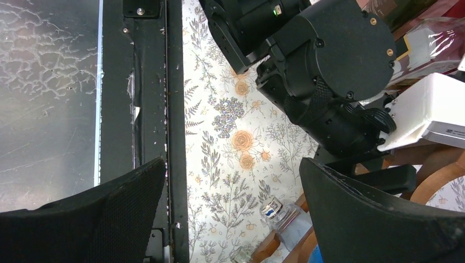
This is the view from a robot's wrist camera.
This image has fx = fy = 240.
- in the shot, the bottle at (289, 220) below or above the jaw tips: below
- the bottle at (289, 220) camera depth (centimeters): 36.5
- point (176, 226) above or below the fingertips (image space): below
